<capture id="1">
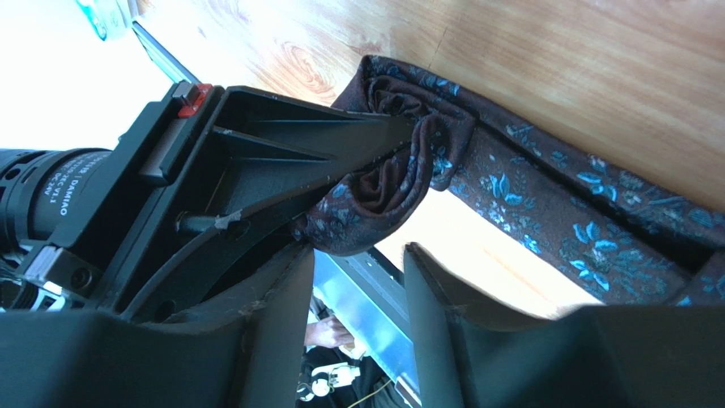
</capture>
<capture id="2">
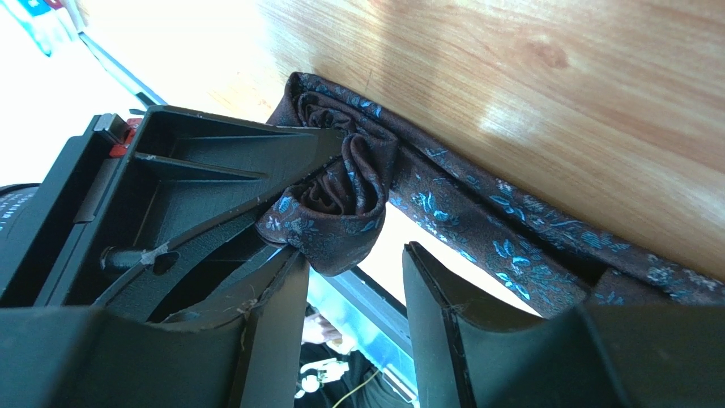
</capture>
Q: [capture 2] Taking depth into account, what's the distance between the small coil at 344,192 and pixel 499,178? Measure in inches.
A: Roughly 2.1 inches.
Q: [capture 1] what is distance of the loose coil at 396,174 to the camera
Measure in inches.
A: Roughly 5.3 inches.
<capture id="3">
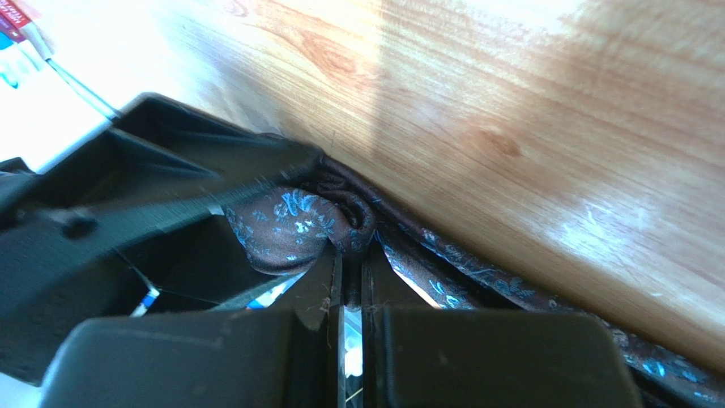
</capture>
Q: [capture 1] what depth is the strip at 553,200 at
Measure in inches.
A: Roughly 4.9 inches.
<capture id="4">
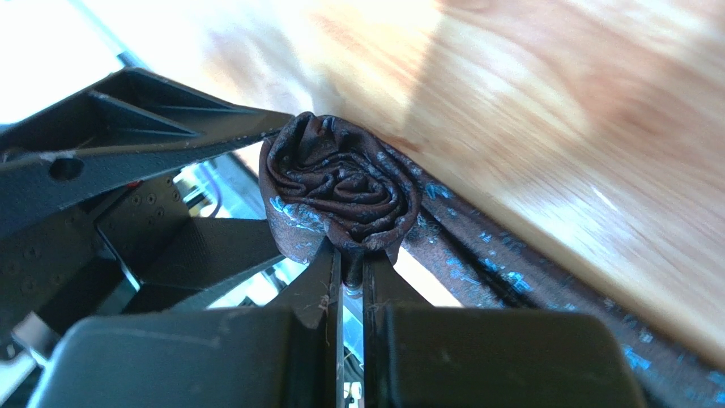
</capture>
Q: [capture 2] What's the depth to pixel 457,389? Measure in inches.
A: Roughly 2.6 inches.
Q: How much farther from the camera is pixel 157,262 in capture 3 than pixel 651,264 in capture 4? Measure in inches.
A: 3.3 inches.
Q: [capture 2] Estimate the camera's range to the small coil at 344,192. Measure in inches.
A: Roughly 5.3 inches.
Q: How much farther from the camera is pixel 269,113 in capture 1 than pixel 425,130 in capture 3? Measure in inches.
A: 2.5 inches.
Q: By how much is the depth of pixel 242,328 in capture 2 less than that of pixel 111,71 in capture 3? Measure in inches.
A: 10.0 inches.
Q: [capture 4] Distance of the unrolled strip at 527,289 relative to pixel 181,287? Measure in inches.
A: Roughly 6.1 inches.
